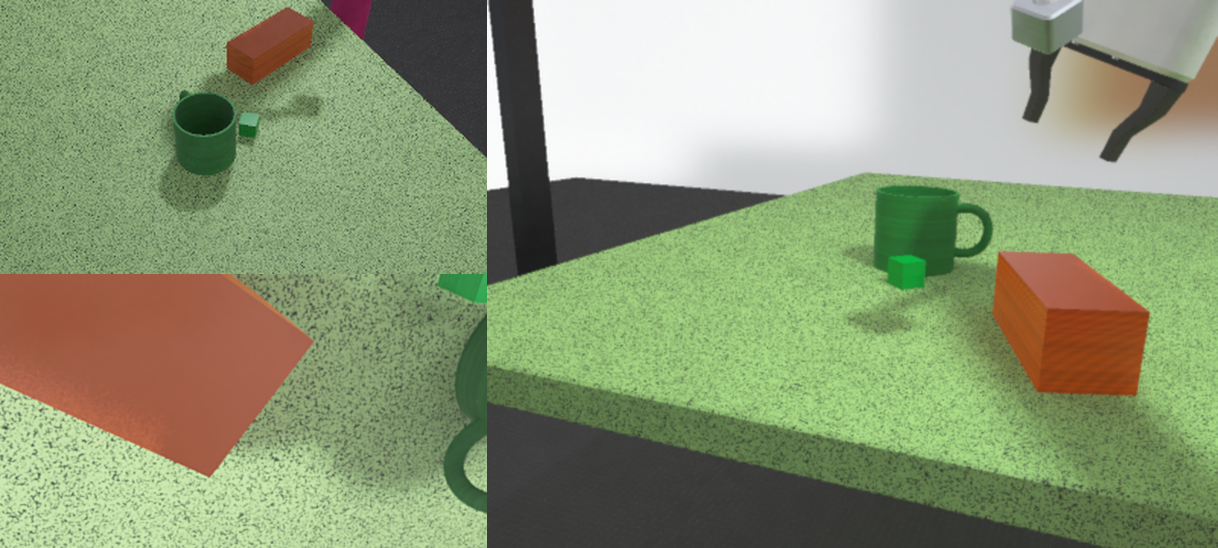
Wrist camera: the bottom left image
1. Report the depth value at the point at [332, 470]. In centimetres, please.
28.9 centimetres
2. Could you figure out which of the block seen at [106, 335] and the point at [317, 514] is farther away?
the point at [317, 514]
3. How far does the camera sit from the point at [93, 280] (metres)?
0.148 metres
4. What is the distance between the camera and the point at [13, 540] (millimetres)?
242 millimetres
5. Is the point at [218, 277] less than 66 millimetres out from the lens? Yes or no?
no
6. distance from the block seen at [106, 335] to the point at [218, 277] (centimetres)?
3.7 centimetres
